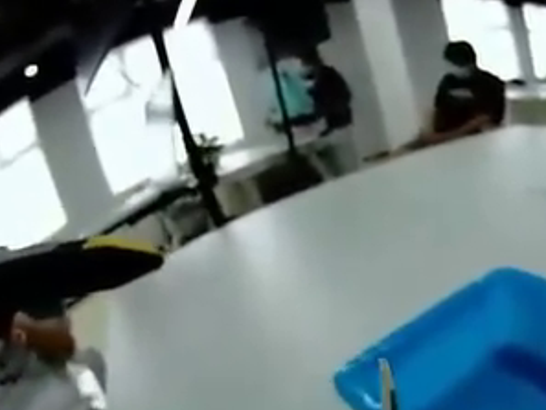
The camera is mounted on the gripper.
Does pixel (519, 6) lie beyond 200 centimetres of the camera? Yes
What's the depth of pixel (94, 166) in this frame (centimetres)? About 381.6 centimetres
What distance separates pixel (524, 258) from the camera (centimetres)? About 29.1 centimetres
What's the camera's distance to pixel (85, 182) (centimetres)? About 379.8 centimetres
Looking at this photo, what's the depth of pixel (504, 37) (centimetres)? About 451.3 centimetres
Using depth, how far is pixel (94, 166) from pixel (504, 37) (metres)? About 5.300 metres
